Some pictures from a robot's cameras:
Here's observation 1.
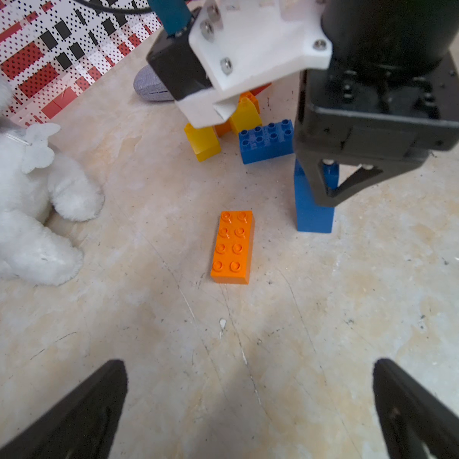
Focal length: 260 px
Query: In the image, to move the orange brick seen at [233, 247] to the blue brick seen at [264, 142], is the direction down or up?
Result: up
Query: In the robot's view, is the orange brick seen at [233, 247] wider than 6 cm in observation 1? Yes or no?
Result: no
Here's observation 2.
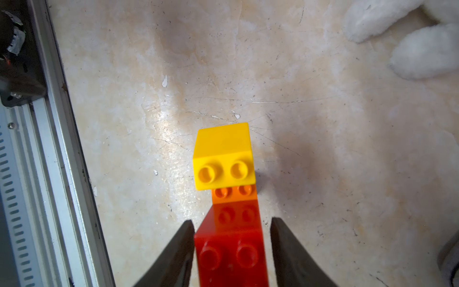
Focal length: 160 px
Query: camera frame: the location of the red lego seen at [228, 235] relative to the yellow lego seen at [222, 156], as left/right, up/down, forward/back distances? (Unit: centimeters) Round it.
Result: 0 cm to the right, 3 cm down, 1 cm back
